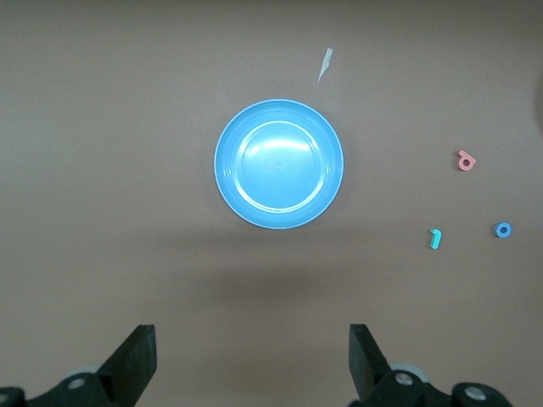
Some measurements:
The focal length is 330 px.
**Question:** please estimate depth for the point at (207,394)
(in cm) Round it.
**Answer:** 56 centimeters

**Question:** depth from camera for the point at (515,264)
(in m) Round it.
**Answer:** 0.55 meters

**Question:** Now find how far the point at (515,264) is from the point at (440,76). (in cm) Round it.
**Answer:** 34 centimeters

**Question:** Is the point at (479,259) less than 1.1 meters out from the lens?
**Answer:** yes

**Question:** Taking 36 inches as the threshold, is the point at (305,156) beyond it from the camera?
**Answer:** no

